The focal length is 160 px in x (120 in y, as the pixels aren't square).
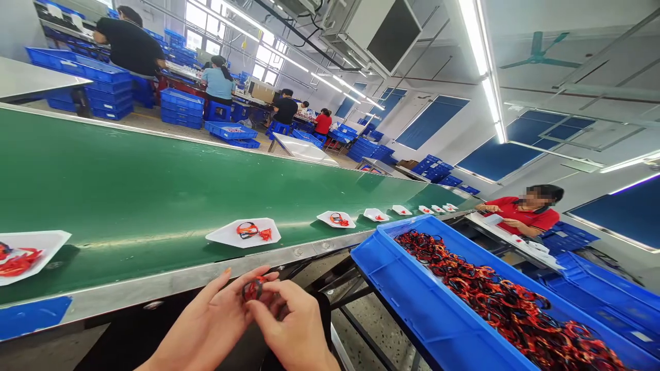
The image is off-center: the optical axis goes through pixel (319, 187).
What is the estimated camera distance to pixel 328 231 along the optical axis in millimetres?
504

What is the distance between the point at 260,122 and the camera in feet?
12.18

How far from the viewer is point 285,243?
0.38 metres

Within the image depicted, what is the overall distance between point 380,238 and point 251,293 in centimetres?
27.6

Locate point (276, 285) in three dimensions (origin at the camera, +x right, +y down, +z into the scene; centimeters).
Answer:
(-6.2, 18.8, 23.2)

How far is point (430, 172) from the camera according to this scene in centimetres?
622.7

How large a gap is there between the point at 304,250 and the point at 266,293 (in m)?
0.14

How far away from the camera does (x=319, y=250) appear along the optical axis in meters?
0.39

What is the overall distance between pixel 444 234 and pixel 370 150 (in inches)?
170.16

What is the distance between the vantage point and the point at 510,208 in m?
1.58

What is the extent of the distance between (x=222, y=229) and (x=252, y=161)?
1.499 feet

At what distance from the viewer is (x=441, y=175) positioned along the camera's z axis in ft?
22.51

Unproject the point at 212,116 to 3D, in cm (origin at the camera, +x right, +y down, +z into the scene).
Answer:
(-181.1, -157.6, 271.2)

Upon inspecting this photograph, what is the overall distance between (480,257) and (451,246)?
0.08 m

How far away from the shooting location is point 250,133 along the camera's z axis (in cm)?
269.0

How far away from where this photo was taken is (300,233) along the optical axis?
0.43 m

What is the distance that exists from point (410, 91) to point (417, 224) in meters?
9.11

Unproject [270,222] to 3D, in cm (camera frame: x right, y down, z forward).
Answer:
(-11.6, 11.3, 38.5)
